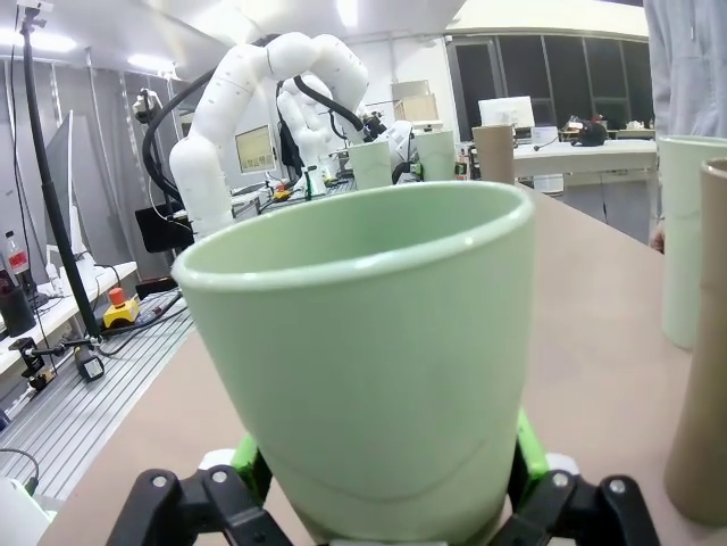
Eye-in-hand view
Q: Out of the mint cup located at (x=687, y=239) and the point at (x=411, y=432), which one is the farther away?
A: mint cup located at (x=687, y=239)
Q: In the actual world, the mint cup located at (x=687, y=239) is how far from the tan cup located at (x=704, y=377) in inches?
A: 6.1
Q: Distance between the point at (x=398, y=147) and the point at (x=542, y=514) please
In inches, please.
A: 42.3
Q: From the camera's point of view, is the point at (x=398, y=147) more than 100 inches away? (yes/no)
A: no
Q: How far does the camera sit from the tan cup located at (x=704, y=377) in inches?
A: 4.8
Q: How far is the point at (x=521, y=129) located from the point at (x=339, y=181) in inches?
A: 117.5
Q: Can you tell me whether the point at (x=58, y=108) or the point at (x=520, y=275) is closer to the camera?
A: point at (x=520, y=275)
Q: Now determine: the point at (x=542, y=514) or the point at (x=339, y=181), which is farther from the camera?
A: point at (x=339, y=181)
